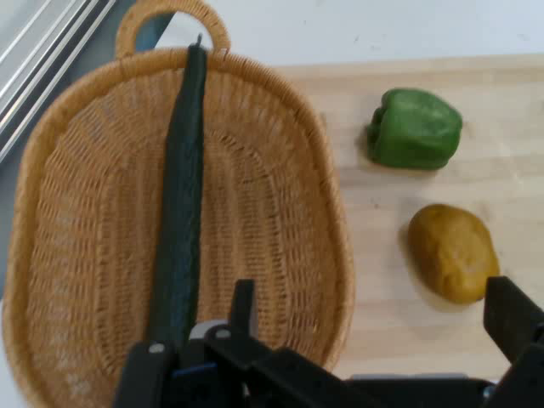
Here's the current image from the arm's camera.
which of point x=391, y=64 and point x=206, y=247 does the camera see from farther away
Reply in plain English.
=> Point x=391, y=64 sits farther back.
For the log: distance between point x=418, y=122 and point x=60, y=26? No need to be exact. Reply in plain English.
=> 41 centimetres
what is distance of point x=78, y=313 to the camera
No need to be exact. Reply in plain English.
=> That's 44 centimetres.
Tell me whether point x=326, y=257 is closer to the camera than point x=60, y=26. (yes/no)
=> Yes
Need the closer of point x=14, y=310 and point x=418, y=122 to the camera. Reply in plain English.
=> point x=14, y=310
